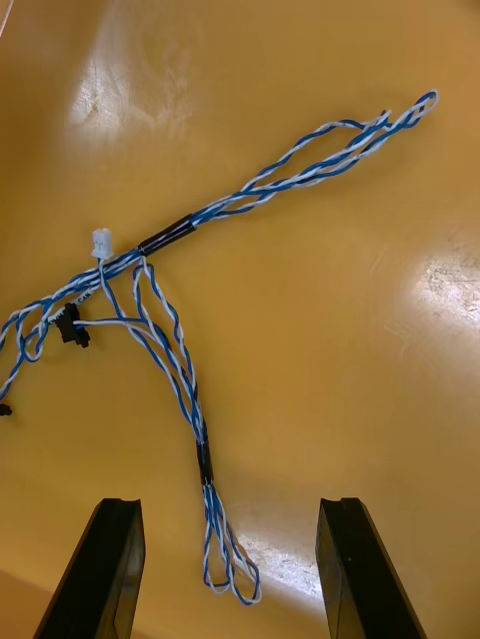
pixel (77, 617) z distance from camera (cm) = 6.9
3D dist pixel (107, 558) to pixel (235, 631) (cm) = 12.9
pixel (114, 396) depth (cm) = 14.6
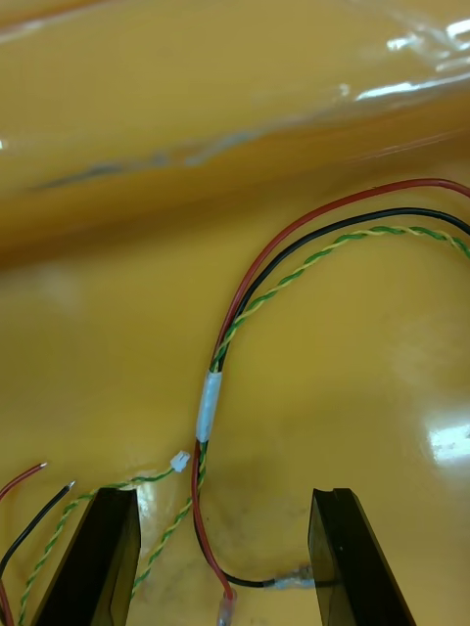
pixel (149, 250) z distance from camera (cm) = 10.9
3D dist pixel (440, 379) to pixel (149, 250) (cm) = 9.8
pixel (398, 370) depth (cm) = 12.0
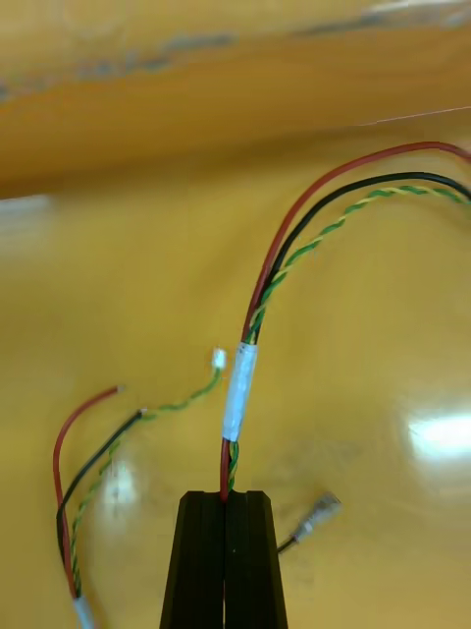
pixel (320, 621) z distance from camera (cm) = 16.7
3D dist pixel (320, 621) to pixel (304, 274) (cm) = 15.4
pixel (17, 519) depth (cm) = 14.5
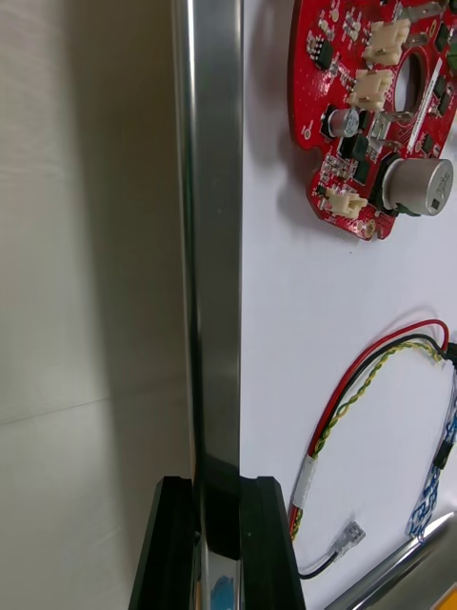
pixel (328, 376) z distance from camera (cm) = 17.3
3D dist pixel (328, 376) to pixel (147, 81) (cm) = 13.7
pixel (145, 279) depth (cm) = 11.5
